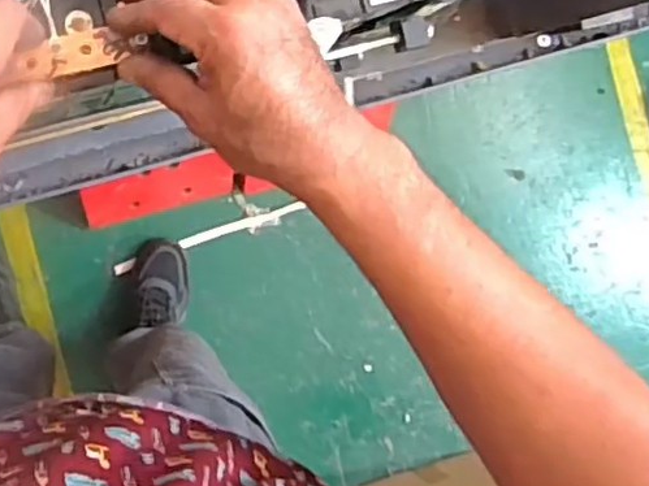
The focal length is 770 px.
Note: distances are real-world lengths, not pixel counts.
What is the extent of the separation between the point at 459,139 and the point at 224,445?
47.81 inches

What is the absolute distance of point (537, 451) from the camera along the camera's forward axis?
0.392 m

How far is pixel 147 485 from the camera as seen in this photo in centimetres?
37.1

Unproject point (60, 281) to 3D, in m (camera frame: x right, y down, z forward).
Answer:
(-0.481, 0.072, 1.365)

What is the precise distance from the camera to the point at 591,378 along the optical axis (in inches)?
15.24

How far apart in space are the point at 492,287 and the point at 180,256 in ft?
3.494

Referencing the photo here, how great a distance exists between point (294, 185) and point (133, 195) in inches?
39.95

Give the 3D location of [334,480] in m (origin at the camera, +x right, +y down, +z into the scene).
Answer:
(0.005, 0.446, 1.609)

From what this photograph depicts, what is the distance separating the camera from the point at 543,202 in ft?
5.492

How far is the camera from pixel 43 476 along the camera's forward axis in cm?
35.4

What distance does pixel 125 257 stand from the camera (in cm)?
140.0

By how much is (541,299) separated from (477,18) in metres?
0.403

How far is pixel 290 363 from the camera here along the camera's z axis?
1.557 m

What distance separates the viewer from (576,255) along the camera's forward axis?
5.628 ft

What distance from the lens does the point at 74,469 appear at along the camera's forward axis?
14.39 inches

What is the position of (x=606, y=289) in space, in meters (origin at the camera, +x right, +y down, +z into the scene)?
(0.549, 0.077, 1.737)

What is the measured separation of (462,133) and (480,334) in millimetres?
1230
